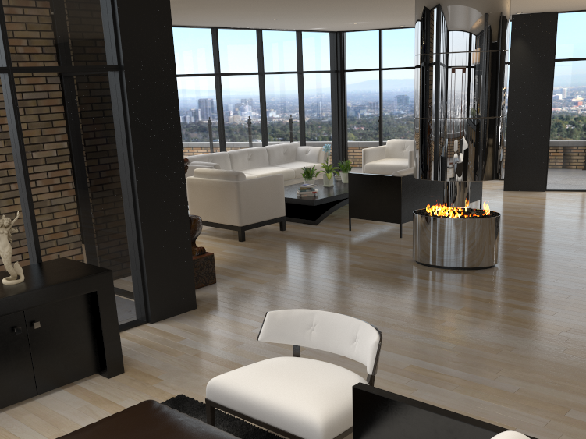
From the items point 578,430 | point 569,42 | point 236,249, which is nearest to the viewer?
point 578,430

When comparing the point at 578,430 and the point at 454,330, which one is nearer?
the point at 578,430

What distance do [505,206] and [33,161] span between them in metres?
7.23

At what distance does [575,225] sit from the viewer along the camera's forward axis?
8.70 meters

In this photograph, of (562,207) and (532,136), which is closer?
(562,207)

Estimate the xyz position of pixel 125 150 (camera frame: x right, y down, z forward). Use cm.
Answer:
(-130, -53, 544)

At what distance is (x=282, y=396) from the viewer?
3.23 metres

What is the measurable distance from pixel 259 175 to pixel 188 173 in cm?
111

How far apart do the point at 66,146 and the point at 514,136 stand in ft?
26.8

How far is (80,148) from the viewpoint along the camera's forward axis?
519 centimetres

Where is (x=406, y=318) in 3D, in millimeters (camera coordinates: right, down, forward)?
(928, 806, 5550)

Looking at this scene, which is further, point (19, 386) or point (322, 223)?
point (322, 223)

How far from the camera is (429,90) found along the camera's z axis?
6732 millimetres

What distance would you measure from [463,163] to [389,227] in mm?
2509

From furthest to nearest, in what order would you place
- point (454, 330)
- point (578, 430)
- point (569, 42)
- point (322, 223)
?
point (569, 42)
point (322, 223)
point (454, 330)
point (578, 430)

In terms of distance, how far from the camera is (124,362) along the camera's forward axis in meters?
4.87

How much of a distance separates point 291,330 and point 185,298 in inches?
92.3

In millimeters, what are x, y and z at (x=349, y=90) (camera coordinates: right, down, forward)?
(1075, -2453, 13487)

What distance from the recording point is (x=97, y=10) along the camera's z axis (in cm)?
521

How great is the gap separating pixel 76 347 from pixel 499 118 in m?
4.38

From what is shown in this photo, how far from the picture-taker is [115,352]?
4620 mm

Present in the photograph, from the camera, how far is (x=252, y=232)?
9.09 m

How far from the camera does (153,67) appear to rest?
5486mm
